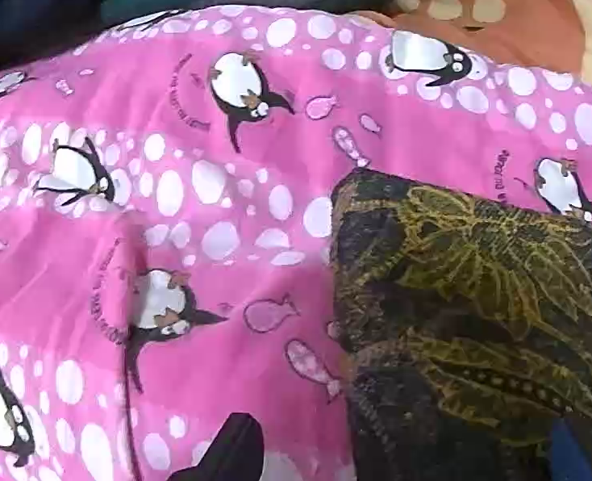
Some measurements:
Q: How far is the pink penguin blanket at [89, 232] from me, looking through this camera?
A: 0.221 m
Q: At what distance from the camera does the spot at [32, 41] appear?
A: 0.301 m
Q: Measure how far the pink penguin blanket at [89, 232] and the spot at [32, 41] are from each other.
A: 0.186 m
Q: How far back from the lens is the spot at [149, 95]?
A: 0.269 m
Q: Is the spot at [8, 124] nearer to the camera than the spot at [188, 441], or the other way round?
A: the spot at [188, 441]
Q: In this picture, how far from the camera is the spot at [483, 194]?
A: 0.248 m
